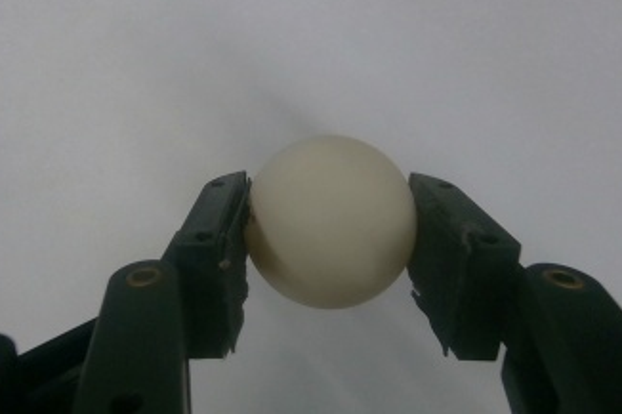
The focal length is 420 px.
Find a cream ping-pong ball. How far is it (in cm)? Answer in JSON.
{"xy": [329, 231], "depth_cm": 8.7}
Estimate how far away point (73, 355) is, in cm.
6.7
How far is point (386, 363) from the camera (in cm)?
18.8
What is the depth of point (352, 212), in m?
0.09
